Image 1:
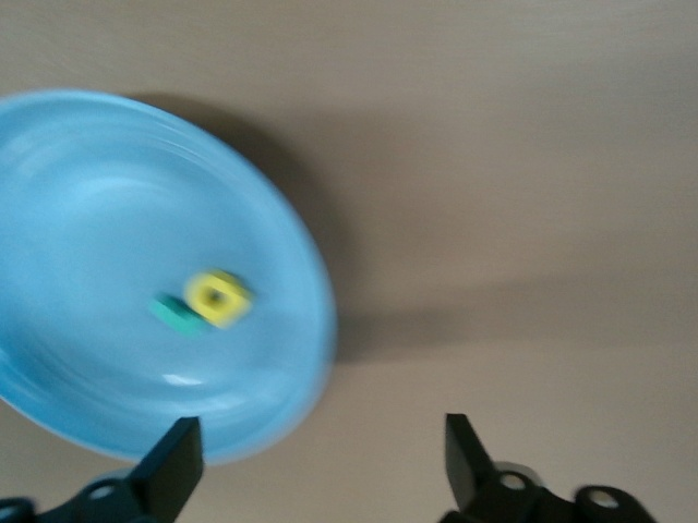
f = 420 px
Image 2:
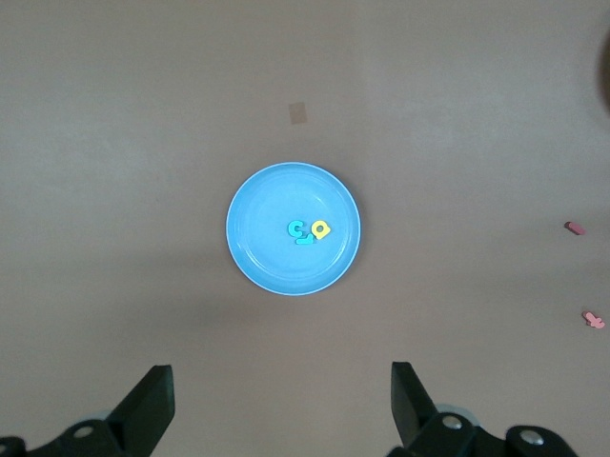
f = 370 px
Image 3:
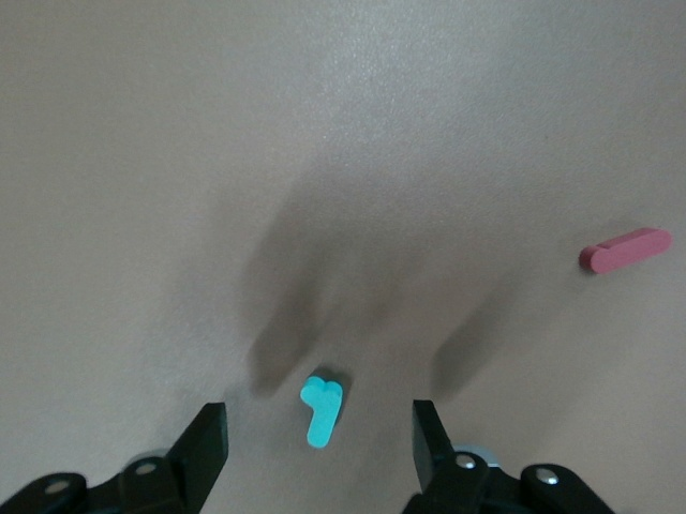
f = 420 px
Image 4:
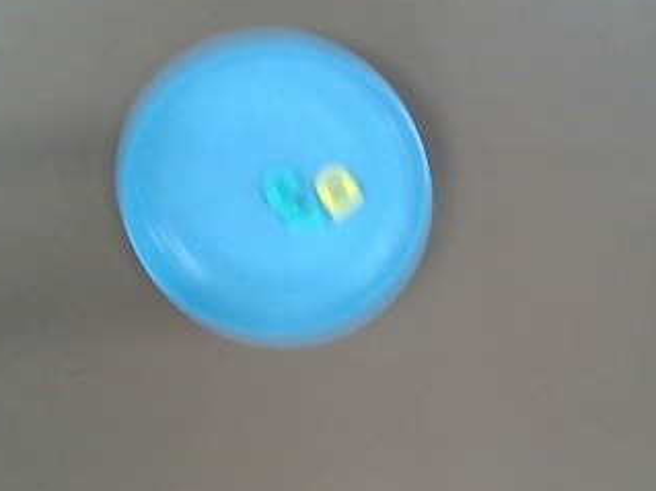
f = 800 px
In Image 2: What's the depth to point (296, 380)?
~0.596m

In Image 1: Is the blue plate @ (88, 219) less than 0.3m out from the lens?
Yes

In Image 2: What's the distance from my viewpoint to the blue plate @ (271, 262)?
~0.564m

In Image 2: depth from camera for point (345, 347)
~0.586m

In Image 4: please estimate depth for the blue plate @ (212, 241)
~0.531m

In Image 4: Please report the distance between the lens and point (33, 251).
~0.543m

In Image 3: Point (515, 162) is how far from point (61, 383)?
~0.199m

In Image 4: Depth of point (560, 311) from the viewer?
~0.547m

